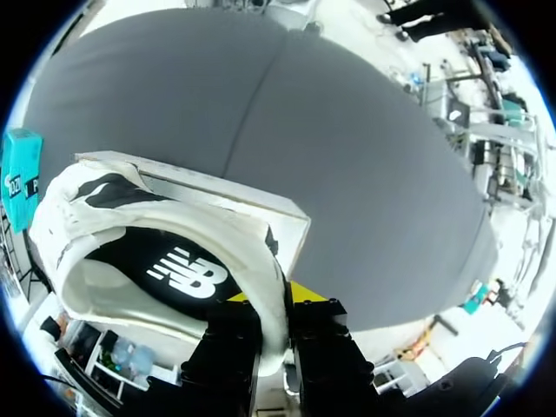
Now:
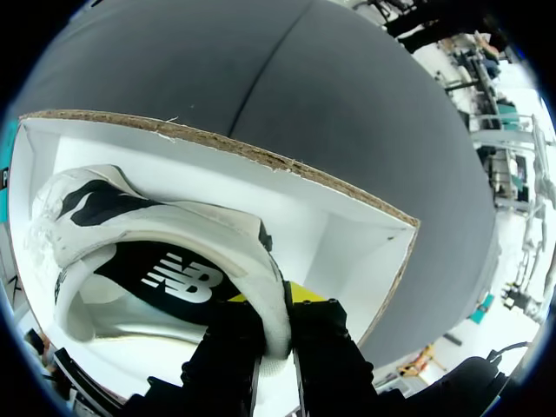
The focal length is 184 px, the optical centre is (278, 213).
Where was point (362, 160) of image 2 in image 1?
[310, 173]
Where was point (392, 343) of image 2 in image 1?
[357, 309]
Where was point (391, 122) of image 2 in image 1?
[339, 141]
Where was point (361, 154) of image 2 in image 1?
[310, 169]
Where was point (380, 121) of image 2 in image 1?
[329, 143]
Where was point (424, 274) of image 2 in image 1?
[379, 254]
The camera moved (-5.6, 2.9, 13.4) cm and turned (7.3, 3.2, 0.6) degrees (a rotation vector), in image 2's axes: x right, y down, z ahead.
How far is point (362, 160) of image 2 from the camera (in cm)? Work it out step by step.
Match in image 1: (310, 173)
Lens distortion: too large to triangulate
Depth ≈ 18.3 cm
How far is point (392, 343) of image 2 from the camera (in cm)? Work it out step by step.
Match in image 1: (357, 309)
Lens distortion: too large to triangulate
Depth ≈ 28.2 cm
